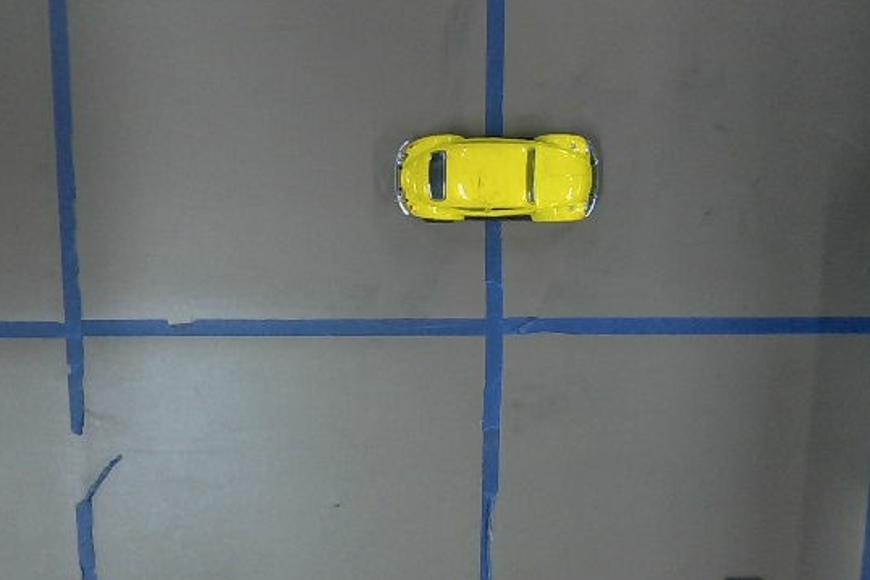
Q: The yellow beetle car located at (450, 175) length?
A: It's 4.5 inches long.
